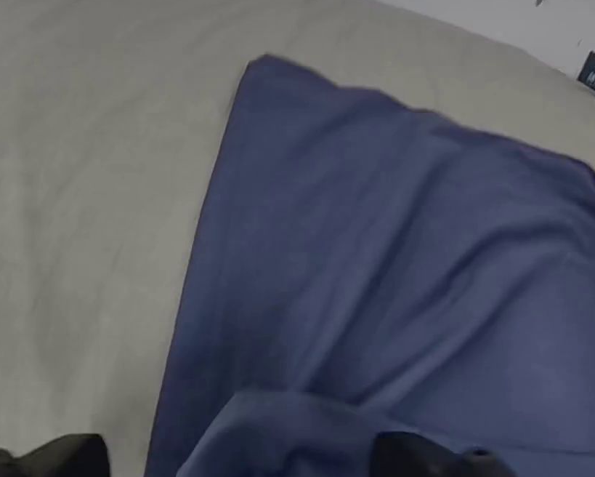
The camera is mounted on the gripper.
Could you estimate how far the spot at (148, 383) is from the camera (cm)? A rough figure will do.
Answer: 19 cm
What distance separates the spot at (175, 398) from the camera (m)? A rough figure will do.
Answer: 0.18 m
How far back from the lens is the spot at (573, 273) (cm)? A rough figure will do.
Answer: 34 cm
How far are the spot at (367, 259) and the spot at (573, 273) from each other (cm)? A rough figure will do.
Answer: 23 cm
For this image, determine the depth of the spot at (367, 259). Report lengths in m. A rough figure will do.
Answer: 0.27 m
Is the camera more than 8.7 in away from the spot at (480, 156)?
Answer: yep
